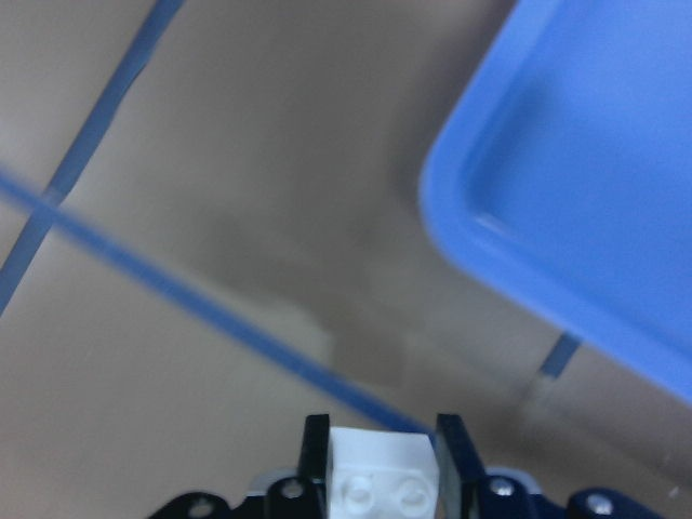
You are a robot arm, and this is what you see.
**Question:** the camera and pixel x=154, y=225 more than 10 cm apart? Return JSON.
**Answer:** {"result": true}

**Question:** i need the depth for pixel x=506, y=301
Give it in cm. A rough figure will do. Return JSON.
**Answer:** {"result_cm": 24}

**Question:** Estimate the true distance between pixel x=231, y=251 and pixel x=154, y=225. Give it in cm. A rough figure will do. Return JSON.
**Answer:** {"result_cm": 4}

**Question:** Would you say pixel x=28, y=109 sits under 10 cm away from the camera? Return JSON.
**Answer:** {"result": false}

**Question:** I want to know how far pixel x=231, y=251 is from the camera. Give it in cm. A rough figure will do. Return JSON.
**Answer:** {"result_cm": 24}

**Question:** What's the camera's distance to pixel x=76, y=437? Give it in cm. A rough figure will do. Return JSON.
**Answer:** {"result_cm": 24}

